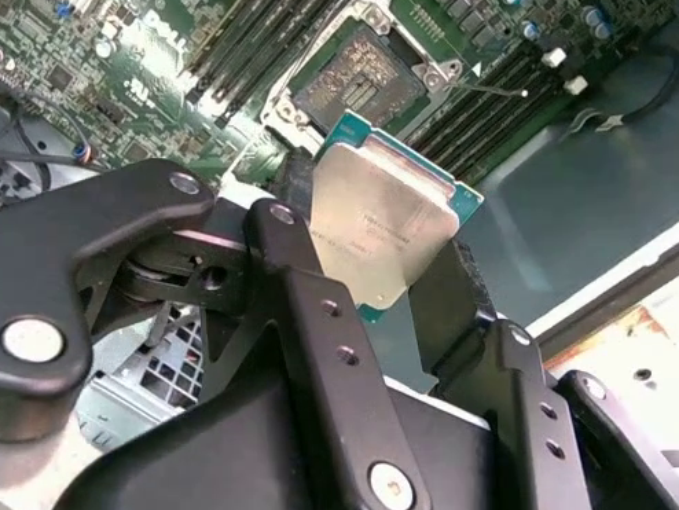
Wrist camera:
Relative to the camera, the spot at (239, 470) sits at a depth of six centimetres.
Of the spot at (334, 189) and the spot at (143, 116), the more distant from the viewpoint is the spot at (143, 116).
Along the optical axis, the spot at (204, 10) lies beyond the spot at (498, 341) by eighteen centimetres.
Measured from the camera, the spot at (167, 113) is thirty-two centimetres away.
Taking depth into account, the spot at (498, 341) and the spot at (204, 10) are twenty-six centimetres apart.
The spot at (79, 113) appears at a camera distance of thirty-two centimetres.
